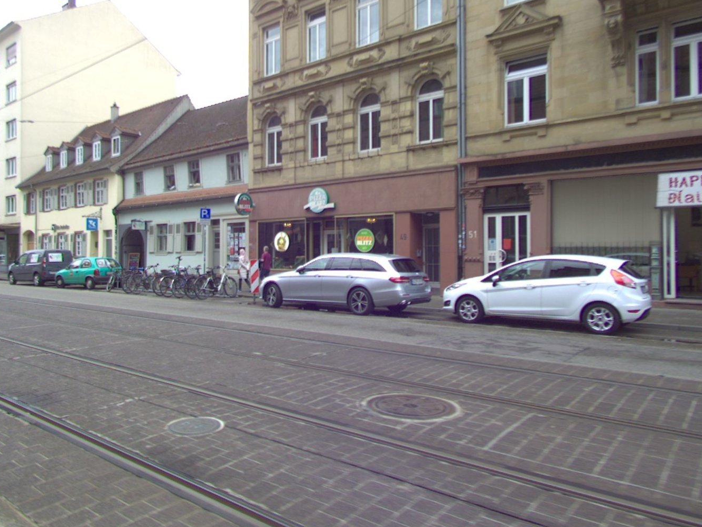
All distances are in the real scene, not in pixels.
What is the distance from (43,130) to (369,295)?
35.6m

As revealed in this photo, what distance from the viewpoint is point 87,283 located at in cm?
2165

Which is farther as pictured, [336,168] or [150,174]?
[150,174]

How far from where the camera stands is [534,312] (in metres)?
11.1

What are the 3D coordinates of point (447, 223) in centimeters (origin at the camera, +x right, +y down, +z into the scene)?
(296, -121, 1689)

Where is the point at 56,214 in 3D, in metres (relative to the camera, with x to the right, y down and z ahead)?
(-19.40, -3.10, 32.61)

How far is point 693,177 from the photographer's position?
44.7ft

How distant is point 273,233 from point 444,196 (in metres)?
8.27

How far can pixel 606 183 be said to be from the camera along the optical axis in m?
14.8

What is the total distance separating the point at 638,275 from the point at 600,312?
2.95ft

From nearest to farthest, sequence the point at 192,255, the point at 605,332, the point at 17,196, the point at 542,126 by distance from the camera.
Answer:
1. the point at 605,332
2. the point at 542,126
3. the point at 192,255
4. the point at 17,196

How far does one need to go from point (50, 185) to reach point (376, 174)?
25.2 meters

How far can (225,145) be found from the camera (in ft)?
77.7

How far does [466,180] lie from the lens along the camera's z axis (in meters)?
16.7

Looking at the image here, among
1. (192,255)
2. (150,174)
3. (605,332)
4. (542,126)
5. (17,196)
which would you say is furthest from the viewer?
(17,196)

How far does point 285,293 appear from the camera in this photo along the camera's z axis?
14169 millimetres

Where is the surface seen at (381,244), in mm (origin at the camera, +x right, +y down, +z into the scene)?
(1043, -645, 19098)

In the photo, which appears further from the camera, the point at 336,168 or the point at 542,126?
the point at 336,168

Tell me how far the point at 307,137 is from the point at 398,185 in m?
4.83

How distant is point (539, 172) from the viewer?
50.9ft

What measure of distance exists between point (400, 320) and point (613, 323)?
4.08 m

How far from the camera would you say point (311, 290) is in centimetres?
1361

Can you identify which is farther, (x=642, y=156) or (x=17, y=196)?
(x=17, y=196)
